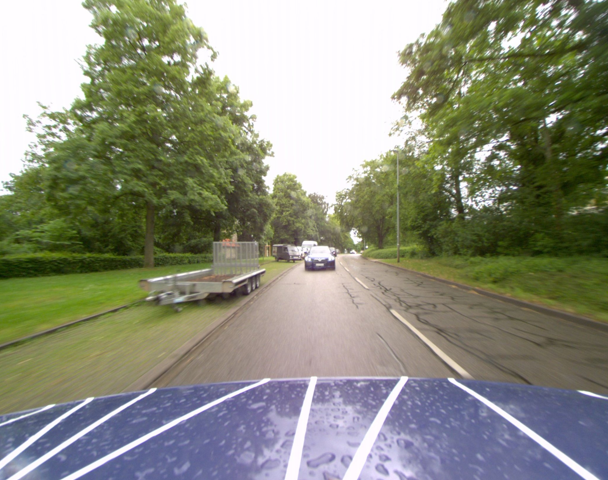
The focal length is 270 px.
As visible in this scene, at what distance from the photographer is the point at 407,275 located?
1423cm

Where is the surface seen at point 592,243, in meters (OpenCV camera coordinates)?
(9.80, 0.10, 8.68)

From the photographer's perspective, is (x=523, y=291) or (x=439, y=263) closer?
(x=523, y=291)

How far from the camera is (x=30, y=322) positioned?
17.3ft

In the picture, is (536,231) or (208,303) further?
(536,231)

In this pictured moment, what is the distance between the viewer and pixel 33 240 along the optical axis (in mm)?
17628

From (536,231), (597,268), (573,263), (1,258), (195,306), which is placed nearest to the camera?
(195,306)

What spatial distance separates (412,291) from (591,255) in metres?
6.87

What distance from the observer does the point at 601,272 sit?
676cm

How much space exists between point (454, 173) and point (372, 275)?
31.5 feet

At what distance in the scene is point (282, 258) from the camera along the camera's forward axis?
982 inches

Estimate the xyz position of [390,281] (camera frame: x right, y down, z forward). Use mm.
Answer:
(3789, 1805, 11437)

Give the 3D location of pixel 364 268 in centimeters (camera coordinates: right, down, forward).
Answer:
(422, 191, 1808)

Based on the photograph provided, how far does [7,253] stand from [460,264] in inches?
968

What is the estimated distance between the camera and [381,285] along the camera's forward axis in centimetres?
1029

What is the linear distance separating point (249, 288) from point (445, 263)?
1145 cm

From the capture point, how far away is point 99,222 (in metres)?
22.4

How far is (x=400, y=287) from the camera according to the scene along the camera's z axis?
9.85 meters

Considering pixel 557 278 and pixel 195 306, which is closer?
pixel 195 306

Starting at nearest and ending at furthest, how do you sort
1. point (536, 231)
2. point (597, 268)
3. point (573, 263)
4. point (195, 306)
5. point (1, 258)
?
1. point (195, 306)
2. point (597, 268)
3. point (573, 263)
4. point (536, 231)
5. point (1, 258)

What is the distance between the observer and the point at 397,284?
35.3 feet

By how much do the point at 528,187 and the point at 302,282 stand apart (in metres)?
13.2

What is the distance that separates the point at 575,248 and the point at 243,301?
12.4 meters
